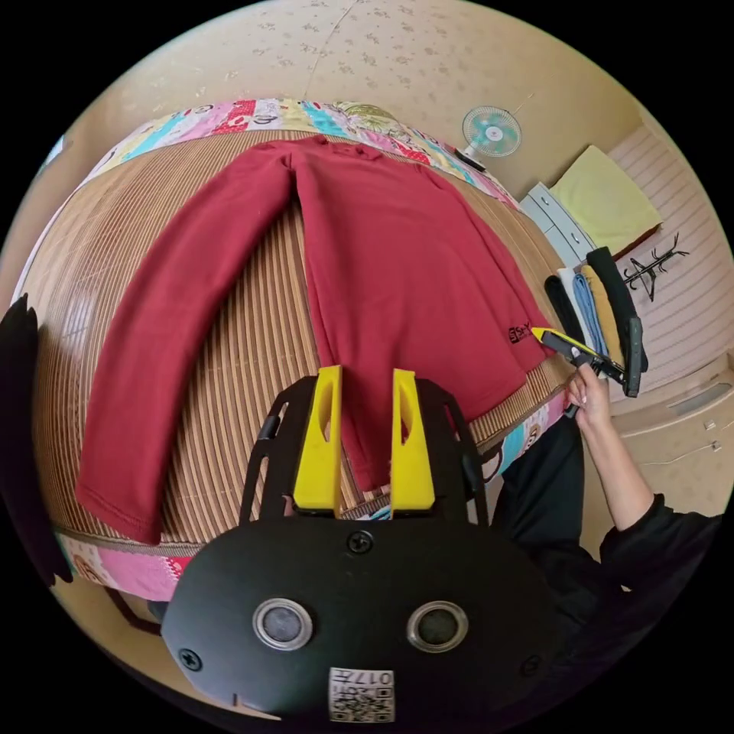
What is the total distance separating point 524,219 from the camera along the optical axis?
859 mm

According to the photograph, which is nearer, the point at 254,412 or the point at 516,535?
the point at 254,412

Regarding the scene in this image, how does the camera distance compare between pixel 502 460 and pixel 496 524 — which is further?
pixel 496 524

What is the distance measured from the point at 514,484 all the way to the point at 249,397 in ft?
1.944

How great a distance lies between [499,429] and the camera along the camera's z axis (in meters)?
0.277

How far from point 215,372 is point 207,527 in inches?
5.74

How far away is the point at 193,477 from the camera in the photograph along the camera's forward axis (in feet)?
0.464

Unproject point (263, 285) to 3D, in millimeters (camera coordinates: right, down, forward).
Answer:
(-123, -103, 220)

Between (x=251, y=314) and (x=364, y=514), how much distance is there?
0.232m

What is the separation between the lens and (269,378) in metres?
0.193

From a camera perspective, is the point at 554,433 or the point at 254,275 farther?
the point at 554,433

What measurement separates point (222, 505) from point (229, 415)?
8.2 centimetres

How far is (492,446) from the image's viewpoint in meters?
0.263

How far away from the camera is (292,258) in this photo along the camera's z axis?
0.804 feet

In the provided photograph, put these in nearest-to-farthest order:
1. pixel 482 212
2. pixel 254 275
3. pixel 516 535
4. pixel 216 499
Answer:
pixel 216 499 → pixel 254 275 → pixel 516 535 → pixel 482 212

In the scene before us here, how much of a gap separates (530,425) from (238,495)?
44.0cm

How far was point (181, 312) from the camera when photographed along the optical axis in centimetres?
15.5

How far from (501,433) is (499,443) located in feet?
0.046

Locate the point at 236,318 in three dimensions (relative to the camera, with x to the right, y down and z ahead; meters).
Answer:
(-0.141, -0.059, 0.198)

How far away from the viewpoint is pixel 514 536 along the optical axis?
34.7 cm

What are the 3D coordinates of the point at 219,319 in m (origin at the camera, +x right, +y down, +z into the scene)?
(-0.159, -0.059, 0.191)

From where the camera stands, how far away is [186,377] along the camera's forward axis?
0.156 metres

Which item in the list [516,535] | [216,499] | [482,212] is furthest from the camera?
[482,212]
